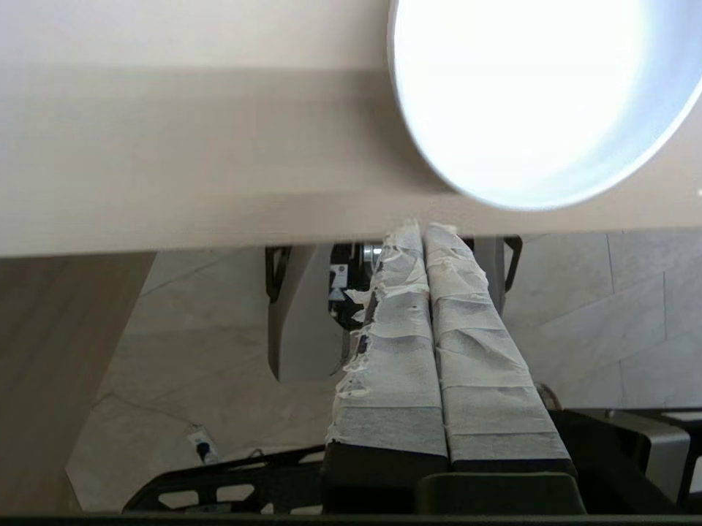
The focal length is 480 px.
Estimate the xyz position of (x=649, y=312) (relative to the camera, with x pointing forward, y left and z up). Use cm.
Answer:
(146.1, -96.4, -16.0)

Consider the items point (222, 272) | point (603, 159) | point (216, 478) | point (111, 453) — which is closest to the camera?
point (603, 159)

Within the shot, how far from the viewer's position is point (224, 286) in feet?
4.04

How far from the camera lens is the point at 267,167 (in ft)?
0.71

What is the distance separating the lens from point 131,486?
1.54m

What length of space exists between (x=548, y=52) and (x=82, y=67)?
181 millimetres

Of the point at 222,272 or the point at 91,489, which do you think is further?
the point at 91,489

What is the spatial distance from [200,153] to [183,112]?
0.02 m

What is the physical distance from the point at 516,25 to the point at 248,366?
1316 mm

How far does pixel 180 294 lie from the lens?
1225 mm

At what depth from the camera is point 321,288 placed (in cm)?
100.8

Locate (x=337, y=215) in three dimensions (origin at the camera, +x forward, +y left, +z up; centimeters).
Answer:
(23.2, 0.6, 2.3)

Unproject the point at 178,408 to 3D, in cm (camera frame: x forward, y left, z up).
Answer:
(142.3, 50.9, -43.3)

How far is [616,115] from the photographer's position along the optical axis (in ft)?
0.61

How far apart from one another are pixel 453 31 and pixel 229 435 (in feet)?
5.06

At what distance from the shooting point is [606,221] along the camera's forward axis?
0.26m

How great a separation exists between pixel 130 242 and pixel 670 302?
1672mm

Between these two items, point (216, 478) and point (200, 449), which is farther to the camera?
point (200, 449)

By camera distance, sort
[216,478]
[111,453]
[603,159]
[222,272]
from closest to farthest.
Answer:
[603,159]
[216,478]
[222,272]
[111,453]

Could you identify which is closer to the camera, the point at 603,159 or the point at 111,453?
the point at 603,159

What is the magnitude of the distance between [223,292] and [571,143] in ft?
3.74

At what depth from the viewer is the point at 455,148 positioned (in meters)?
0.18

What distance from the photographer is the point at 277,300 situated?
1.04 metres
